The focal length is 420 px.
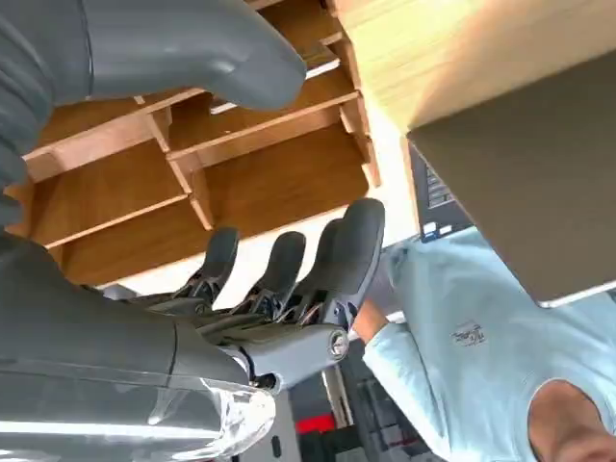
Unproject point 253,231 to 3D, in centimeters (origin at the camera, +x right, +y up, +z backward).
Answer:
(-3.1, 0.0, -24.0)

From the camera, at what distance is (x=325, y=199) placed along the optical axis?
0.240 m

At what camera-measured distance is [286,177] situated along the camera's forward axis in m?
0.253

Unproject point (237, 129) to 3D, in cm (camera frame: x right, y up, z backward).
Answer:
(-3.6, 5.1, -21.0)

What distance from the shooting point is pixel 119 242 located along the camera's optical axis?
0.254 metres

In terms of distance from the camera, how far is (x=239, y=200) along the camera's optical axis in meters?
0.252

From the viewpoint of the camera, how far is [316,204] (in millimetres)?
240

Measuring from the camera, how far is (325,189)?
0.243 metres

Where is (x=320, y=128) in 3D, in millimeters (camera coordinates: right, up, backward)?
(7, 65, -266)

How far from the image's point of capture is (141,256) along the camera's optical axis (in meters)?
0.246

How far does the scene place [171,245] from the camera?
0.245 metres

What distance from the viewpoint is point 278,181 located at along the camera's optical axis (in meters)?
0.253
